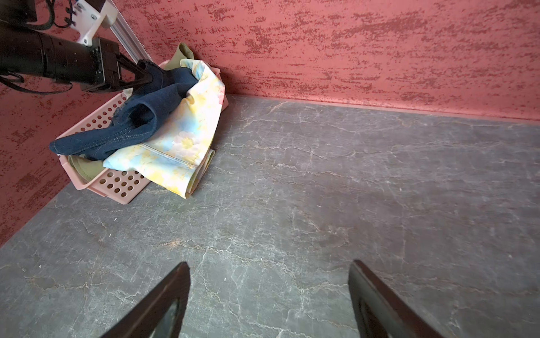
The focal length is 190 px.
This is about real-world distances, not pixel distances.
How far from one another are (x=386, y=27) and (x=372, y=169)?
19.9cm

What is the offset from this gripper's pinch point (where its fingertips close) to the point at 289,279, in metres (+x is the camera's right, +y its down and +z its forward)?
(0.029, 0.083, 0.141)

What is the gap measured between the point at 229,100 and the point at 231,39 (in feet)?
0.431

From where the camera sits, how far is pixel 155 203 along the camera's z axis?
361 millimetres

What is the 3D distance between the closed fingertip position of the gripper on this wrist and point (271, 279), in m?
0.169

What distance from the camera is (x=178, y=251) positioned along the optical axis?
0.295m

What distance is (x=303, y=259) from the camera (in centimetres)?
24.4

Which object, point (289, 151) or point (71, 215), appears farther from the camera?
point (71, 215)

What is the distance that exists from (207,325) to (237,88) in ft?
1.601

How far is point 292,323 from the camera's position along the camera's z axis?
0.691ft

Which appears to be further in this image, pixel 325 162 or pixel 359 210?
pixel 325 162

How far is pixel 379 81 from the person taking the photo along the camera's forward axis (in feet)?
1.143

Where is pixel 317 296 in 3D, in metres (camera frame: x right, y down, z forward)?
(0.058, 0.143, 0.219)

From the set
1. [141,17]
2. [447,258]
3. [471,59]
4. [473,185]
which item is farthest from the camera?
[141,17]

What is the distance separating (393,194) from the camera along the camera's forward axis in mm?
263

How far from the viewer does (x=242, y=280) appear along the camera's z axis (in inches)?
9.77

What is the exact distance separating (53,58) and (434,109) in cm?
59.7

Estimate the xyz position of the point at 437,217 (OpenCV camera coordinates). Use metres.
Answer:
(0.212, 0.061, 0.234)

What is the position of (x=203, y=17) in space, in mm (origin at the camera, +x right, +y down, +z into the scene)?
(-136, -297, 412)

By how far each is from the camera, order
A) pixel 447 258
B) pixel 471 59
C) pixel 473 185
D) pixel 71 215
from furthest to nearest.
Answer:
pixel 71 215 → pixel 471 59 → pixel 473 185 → pixel 447 258

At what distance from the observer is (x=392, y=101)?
36.5 cm

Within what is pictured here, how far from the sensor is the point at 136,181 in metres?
0.377

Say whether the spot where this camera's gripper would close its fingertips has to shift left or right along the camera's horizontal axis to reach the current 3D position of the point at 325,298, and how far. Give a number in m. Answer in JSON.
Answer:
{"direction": "right", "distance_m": 0.069}

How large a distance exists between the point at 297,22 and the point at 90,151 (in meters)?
0.435

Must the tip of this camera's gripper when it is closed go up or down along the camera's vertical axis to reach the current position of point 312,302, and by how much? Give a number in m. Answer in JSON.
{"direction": "down", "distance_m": 0.098}

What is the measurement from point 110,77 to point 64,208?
32.0 cm
